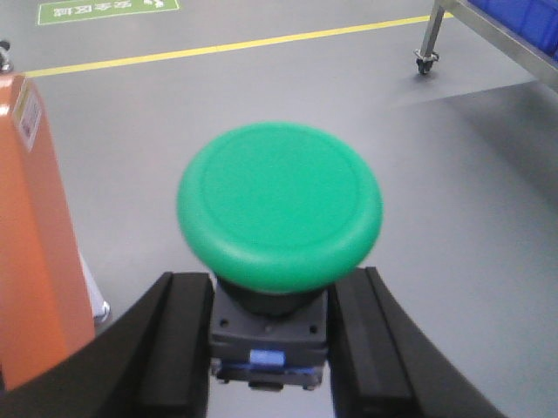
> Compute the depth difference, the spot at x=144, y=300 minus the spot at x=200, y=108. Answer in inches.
about -66.7 inches
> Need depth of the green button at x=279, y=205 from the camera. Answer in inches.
about 3.0 inches
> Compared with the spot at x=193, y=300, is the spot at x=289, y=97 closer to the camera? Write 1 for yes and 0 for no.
0
